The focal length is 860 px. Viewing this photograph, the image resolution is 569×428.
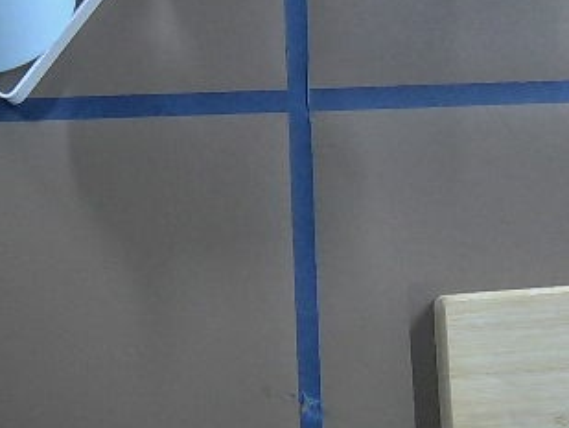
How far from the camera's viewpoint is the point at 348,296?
36.6 cm

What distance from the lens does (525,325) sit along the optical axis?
0.354 meters

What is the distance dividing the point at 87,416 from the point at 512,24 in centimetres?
24.7

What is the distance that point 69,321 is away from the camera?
357mm

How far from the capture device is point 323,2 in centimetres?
37.8

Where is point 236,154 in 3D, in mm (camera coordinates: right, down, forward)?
(-20, -25, 369)

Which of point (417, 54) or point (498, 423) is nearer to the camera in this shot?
point (498, 423)

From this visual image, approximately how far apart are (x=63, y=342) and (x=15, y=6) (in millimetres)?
149

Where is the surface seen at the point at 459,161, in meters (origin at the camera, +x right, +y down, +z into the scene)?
(0.075, -0.022, 0.374)

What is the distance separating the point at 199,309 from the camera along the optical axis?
36.1 cm

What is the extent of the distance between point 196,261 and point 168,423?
0.070m

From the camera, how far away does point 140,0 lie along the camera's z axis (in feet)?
1.225

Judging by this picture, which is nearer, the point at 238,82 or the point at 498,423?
the point at 498,423

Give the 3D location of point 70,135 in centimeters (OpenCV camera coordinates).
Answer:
(-9.0, -3.3, 36.6)

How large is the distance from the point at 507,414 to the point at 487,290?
53 mm

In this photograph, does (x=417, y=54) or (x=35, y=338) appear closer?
(x=35, y=338)

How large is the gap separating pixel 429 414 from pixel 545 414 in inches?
1.86

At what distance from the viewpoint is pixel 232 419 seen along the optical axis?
0.357 meters

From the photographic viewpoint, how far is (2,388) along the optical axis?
35.2 cm

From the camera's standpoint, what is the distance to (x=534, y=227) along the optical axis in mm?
373

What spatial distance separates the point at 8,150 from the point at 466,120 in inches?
7.69
